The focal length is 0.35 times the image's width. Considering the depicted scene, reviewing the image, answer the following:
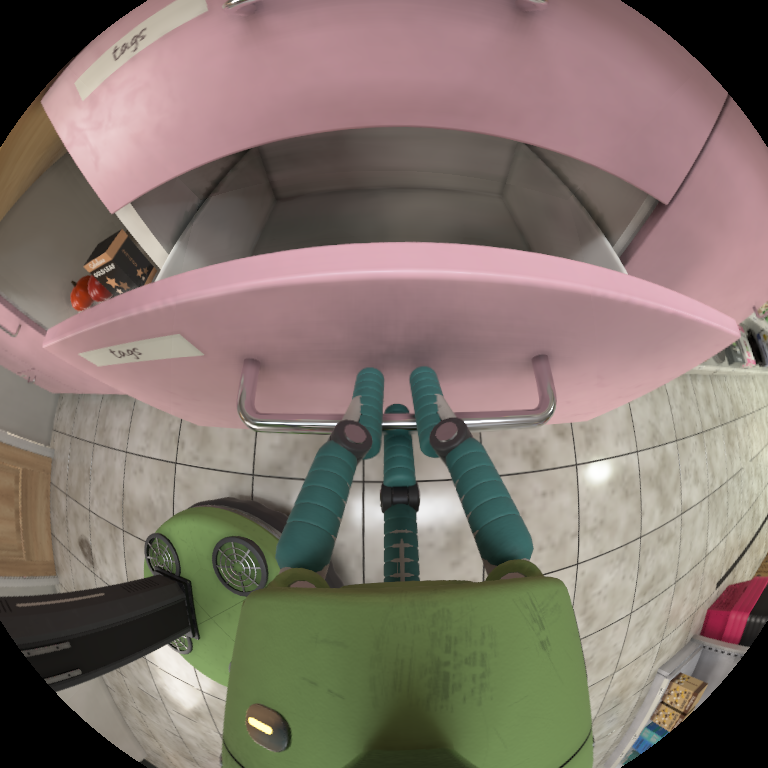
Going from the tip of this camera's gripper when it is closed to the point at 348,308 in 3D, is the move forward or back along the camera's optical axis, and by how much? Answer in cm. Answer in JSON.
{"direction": "back", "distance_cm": 3.2}

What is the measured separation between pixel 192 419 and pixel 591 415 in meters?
0.526

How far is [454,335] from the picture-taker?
11.5 cm

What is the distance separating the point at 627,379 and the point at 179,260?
0.481m

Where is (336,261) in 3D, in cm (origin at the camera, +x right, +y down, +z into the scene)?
(-1.6, -4.1, 8.3)

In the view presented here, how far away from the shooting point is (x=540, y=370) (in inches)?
5.04

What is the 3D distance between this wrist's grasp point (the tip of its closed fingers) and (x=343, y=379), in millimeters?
48

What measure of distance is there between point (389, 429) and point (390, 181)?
0.560m

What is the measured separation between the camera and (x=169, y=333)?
0.104m

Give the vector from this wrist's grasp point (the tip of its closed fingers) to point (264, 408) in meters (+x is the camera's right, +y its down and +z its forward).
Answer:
(-0.115, 0.013, 0.100)

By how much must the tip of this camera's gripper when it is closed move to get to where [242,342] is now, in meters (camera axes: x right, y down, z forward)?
(-0.075, -0.029, -0.012)

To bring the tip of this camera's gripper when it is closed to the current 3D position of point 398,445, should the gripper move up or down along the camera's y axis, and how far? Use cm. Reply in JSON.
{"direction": "down", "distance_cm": 1.8}

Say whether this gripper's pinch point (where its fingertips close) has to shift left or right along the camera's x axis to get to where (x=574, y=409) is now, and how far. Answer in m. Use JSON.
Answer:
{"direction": "right", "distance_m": 0.204}

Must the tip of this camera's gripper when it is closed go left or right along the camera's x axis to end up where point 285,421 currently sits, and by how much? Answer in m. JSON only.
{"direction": "left", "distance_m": 0.053}

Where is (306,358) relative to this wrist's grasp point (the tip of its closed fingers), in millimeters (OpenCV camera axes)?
(-46, -23, 7)

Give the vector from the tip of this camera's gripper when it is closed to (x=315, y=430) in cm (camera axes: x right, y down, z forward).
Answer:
(-3.8, 1.2, -0.8)

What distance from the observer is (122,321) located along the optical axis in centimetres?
8.8

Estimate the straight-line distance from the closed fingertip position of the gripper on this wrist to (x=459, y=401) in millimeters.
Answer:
96

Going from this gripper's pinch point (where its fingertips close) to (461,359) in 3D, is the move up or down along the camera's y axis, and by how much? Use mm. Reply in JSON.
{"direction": "up", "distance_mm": 22}

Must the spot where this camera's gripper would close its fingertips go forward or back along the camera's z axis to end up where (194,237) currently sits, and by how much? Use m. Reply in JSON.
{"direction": "forward", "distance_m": 0.128}
